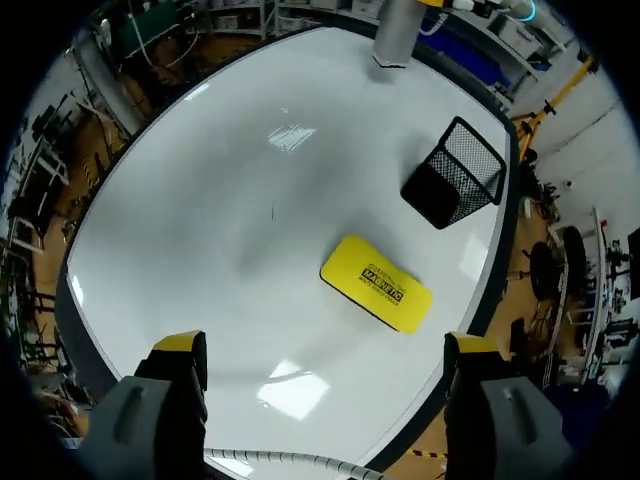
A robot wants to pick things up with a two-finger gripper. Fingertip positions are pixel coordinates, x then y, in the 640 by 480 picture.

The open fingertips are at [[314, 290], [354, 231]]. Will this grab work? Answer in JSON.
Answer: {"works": false, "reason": "off_balance"}

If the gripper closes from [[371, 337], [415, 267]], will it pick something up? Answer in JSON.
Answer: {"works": true}

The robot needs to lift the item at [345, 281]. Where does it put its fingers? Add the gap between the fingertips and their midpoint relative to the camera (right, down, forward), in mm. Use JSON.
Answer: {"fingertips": [[354, 317], [393, 259]], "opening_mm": 71, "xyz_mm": [50, 43, 203]}

